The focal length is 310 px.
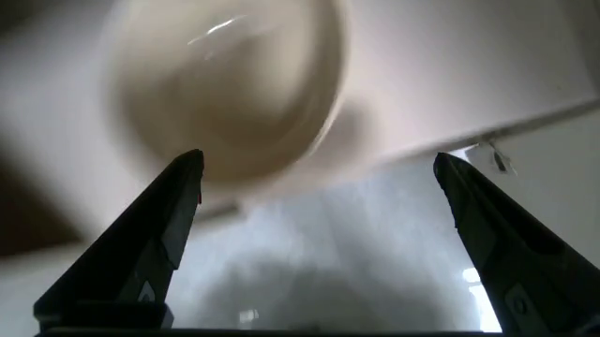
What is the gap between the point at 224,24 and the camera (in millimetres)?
241

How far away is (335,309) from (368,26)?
578 mm

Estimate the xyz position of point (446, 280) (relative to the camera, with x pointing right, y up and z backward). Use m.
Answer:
(0.282, -0.217, -0.583)

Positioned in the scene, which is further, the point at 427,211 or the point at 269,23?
the point at 427,211

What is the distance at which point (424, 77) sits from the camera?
0.679 ft

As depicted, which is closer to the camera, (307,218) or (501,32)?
(501,32)

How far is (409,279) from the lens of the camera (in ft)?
1.972

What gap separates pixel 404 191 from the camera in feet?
1.986

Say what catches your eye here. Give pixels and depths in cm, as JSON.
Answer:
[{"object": "bowl", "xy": [226, 89], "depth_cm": 24.8}]

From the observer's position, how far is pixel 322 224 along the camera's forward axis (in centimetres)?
64.5

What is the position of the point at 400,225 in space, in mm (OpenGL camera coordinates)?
(201, -115, -606)

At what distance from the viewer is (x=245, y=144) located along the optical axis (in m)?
0.244

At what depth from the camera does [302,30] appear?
0.231 meters

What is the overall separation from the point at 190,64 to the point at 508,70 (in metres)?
0.230

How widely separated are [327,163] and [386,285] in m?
0.481

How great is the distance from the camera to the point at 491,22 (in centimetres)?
19.7

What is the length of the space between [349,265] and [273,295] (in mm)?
182

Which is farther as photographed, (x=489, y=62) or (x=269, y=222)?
(x=269, y=222)
